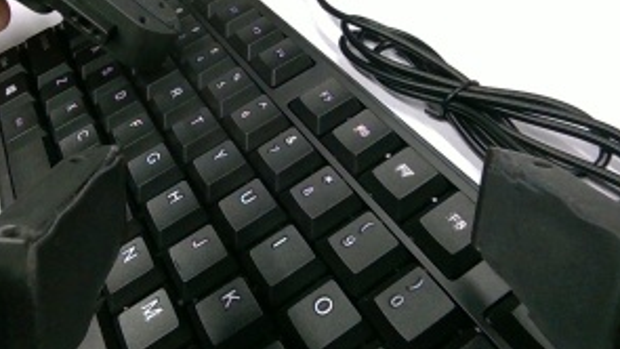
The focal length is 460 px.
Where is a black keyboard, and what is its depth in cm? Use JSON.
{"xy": [301, 276], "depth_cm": 11.7}
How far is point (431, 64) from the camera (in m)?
0.169
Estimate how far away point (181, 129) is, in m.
0.158
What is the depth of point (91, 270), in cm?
7.2
